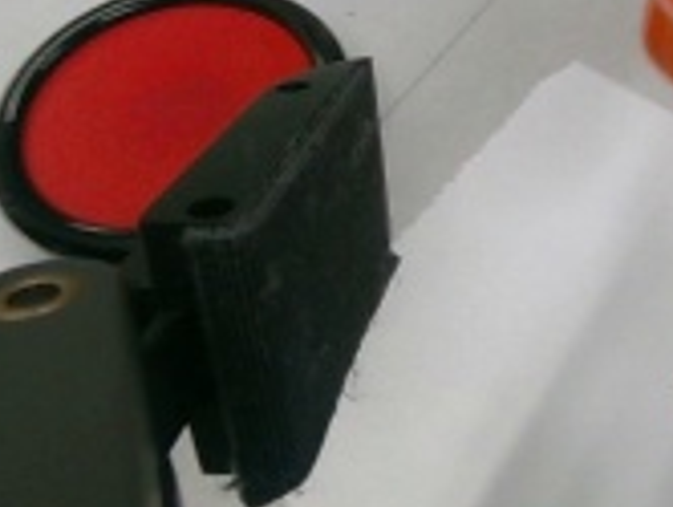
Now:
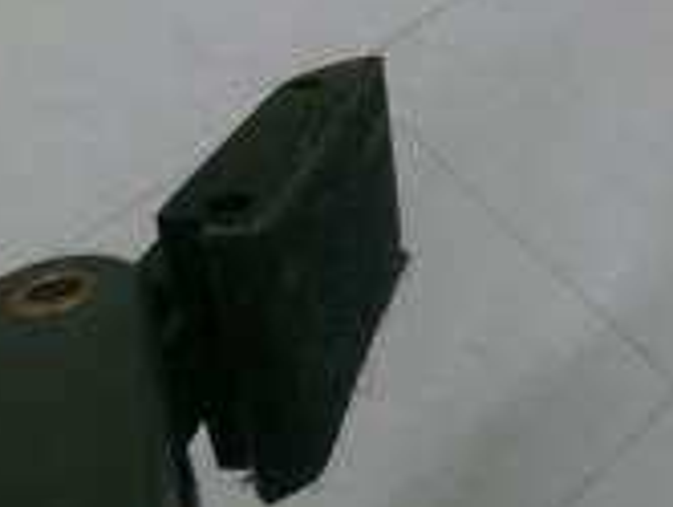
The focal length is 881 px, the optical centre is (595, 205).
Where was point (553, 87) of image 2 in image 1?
out of view
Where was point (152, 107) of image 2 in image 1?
out of view
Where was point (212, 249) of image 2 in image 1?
on the gripper
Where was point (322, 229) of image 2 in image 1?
on the gripper
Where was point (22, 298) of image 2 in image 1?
on the gripper
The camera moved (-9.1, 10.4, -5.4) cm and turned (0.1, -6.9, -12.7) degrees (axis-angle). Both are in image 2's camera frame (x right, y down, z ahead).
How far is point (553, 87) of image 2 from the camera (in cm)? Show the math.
Match in image 1: out of view, so can't triangulate
Depth by eye ~ 17.3 cm
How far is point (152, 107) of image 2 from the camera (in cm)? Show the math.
Match in image 1: out of view, so can't triangulate
Depth by eye ~ 16.6 cm
